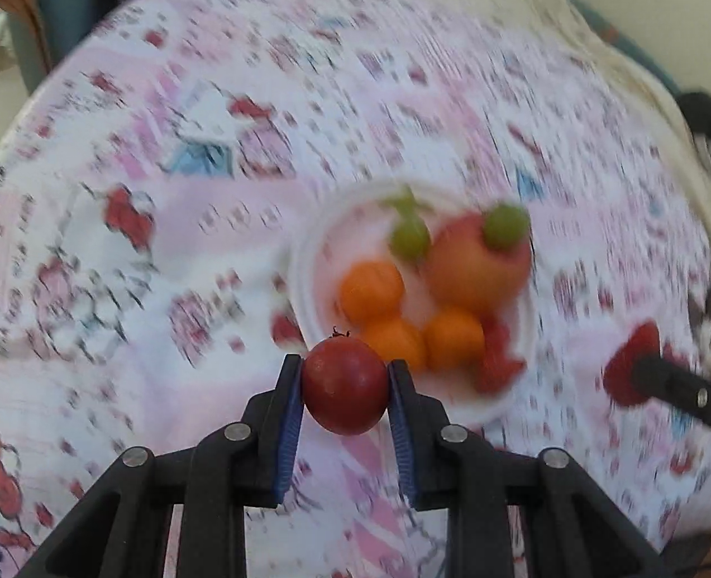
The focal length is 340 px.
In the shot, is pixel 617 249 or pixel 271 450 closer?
pixel 271 450

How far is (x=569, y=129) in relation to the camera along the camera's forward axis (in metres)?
0.428

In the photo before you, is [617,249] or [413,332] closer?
[413,332]

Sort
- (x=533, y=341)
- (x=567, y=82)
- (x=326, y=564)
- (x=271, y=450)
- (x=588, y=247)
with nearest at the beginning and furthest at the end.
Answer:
(x=271, y=450), (x=326, y=564), (x=533, y=341), (x=588, y=247), (x=567, y=82)

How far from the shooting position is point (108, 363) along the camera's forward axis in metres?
0.157

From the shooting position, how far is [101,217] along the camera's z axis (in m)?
0.186

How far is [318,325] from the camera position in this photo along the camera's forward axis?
0.208m

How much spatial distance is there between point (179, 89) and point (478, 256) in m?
0.298

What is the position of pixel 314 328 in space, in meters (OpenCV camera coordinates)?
(-0.024, 0.024, 0.203)

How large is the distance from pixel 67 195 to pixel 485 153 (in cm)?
37.7

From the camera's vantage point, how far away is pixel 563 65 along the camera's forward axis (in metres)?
0.611

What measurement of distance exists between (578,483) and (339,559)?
0.525 ft

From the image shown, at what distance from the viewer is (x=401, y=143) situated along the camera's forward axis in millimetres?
301

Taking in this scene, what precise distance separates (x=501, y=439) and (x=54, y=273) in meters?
0.338

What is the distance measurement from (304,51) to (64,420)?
43.1 centimetres

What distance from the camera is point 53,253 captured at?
16.9 centimetres

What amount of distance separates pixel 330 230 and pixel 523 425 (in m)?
0.208

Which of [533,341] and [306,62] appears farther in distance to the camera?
[306,62]

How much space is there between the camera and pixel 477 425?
0.654 ft

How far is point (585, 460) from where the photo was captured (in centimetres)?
21.4

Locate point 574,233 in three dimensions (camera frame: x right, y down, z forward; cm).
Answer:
(23.8, -5.8, 31.6)

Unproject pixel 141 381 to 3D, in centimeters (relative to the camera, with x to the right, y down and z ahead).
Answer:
(-12.1, 5.3, 16.3)

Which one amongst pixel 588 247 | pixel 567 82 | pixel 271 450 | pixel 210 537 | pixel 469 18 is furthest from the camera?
pixel 469 18
